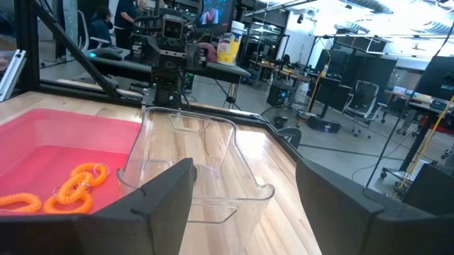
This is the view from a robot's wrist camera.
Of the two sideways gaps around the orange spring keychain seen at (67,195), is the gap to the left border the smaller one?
yes
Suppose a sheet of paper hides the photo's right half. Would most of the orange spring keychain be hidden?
no
